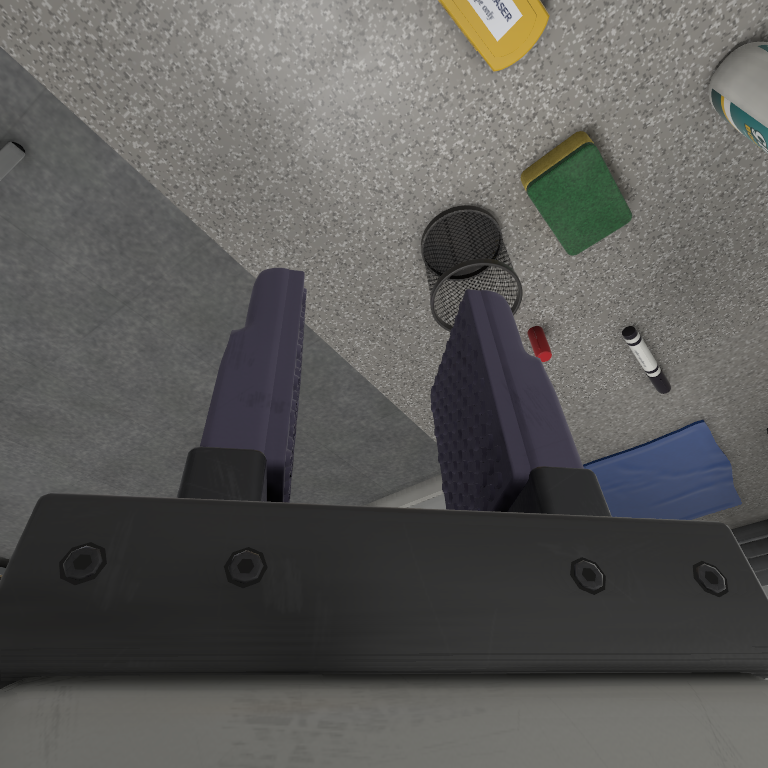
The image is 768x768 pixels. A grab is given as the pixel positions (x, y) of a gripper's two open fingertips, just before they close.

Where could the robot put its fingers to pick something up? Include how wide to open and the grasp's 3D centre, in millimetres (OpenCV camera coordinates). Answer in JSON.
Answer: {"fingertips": [[630, 365], [661, 350]], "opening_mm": 39, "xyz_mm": [335, -33, 656]}

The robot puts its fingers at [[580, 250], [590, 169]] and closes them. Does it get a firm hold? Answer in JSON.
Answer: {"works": false, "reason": "finger_hits_object"}

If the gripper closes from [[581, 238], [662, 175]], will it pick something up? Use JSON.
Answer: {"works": false, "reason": "finger_hits_object"}

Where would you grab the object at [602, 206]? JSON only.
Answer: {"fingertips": [[531, 220], [618, 161]]}

